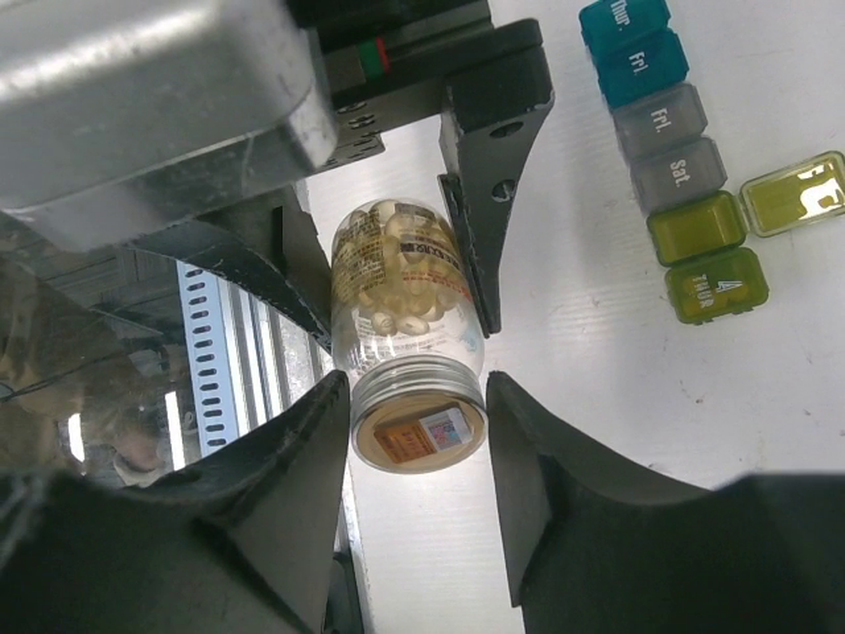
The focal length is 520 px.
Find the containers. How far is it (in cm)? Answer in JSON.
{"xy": [676, 159], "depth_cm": 25.0}
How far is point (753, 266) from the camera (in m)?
0.24
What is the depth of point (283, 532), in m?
0.07
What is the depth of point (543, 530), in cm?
7.9
